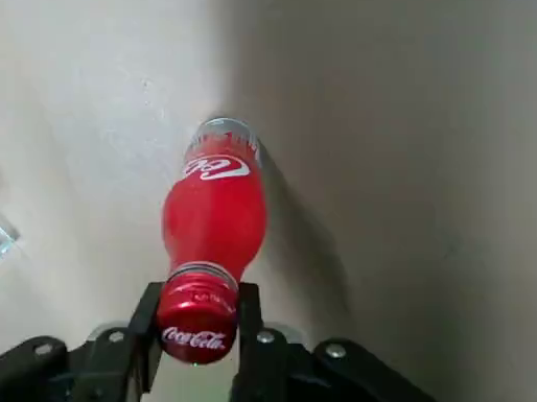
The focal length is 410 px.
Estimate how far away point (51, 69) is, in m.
0.29
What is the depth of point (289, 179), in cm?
30.6
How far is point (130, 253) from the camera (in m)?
0.34
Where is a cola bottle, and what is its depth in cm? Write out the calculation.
Pixel: (212, 220)
Opposite edges: (163, 237), (261, 244)
Span in pixels = √((261 − 163)² + (244 − 237)²) = 98 px
Real span ≈ 4.2 cm
Depth = focal length × real span / span in pixels = 410 × 4.2 / 98 = 17.6 cm
